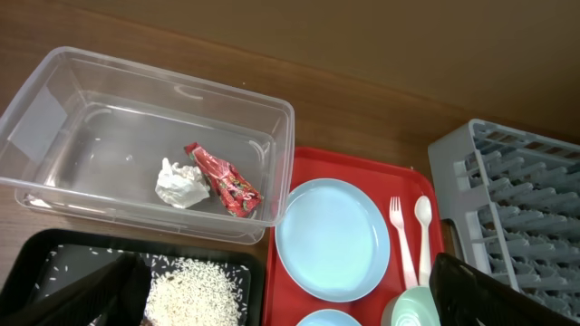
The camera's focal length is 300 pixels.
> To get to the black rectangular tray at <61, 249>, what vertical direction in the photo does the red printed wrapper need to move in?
down
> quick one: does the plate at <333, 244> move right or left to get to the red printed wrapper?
left
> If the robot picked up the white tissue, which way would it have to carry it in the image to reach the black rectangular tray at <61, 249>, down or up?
down
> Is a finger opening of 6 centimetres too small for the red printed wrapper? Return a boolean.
false
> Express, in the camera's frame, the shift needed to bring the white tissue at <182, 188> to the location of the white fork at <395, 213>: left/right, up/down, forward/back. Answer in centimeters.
right 31.9, down 5.3 and forward 13.1
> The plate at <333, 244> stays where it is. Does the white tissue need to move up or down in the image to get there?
down
